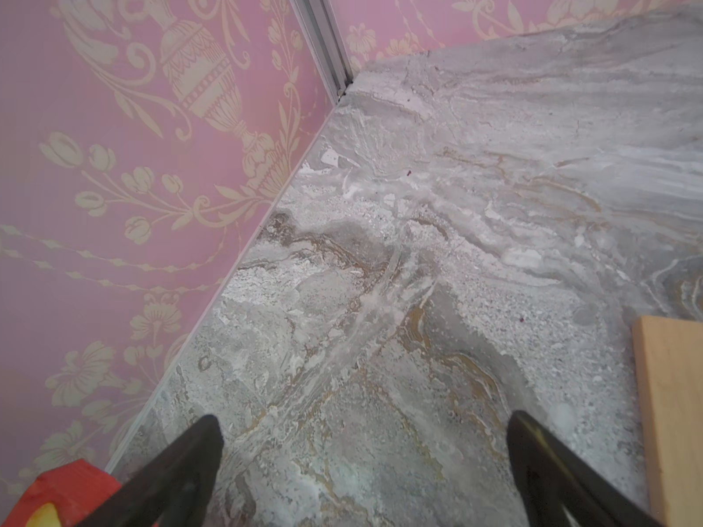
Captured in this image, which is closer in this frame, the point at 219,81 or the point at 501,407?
the point at 501,407

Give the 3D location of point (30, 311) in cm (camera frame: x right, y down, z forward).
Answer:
(-23.8, 3.3, 23.1)

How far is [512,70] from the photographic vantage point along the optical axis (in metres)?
0.31

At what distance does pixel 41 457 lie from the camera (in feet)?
0.81

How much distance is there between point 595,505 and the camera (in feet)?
0.19

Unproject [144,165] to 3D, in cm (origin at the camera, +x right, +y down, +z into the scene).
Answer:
(-18.9, -8.4, 28.0)

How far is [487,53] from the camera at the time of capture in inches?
13.48

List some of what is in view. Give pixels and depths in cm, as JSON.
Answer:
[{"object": "red chip bag", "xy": [65, 488], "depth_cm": 18.5}]

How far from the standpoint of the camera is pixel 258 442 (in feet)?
0.66

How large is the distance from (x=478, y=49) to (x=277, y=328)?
1.264 feet

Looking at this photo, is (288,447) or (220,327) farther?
(220,327)

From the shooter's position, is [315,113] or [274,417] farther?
[315,113]

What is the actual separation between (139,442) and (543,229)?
0.33 meters

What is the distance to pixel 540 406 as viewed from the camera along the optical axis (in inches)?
5.99

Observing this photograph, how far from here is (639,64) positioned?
25.0cm

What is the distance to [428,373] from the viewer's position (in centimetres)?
18.3

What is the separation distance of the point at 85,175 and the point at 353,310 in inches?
9.39

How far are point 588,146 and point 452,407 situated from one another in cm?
21.9
